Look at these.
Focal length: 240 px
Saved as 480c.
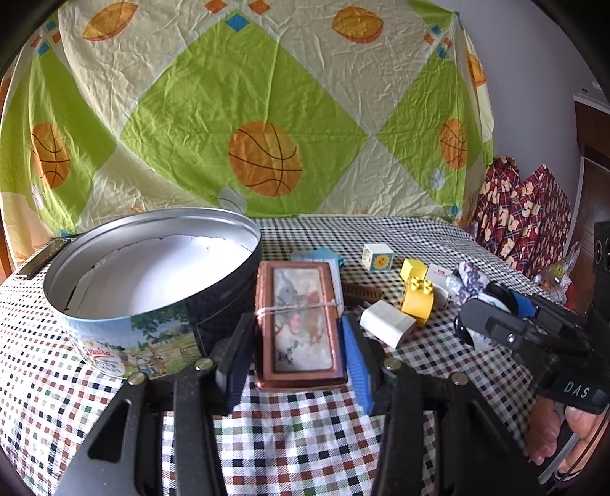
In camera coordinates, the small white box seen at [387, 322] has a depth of twenty-one centimetres.
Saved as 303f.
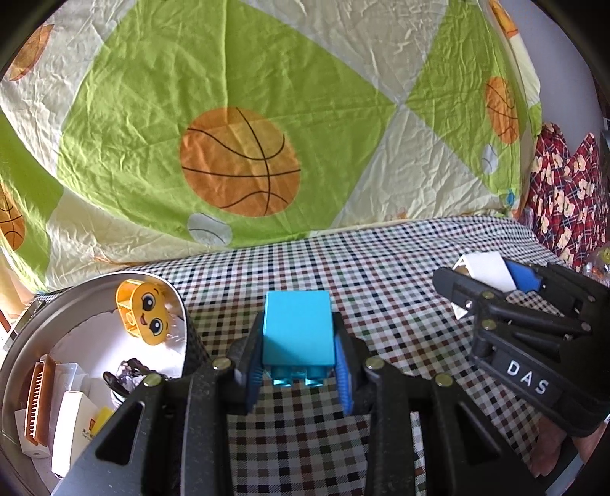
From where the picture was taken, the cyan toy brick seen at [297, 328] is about ten centimetres away.
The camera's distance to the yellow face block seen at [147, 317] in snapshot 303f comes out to seventeen centimetres.
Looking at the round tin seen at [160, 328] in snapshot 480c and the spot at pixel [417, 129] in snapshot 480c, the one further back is the spot at pixel [417, 129] in snapshot 480c.
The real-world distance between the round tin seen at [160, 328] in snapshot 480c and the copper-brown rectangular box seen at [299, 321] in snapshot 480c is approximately nine centimetres.
